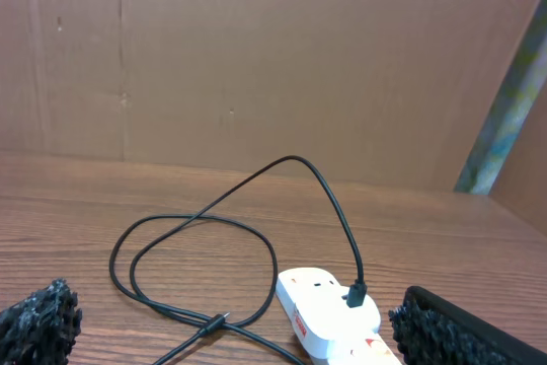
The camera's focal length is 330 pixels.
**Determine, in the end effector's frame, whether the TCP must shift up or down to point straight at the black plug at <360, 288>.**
Down.

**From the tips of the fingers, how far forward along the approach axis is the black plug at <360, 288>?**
5.3 in.

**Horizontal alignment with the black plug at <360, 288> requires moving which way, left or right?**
Right.

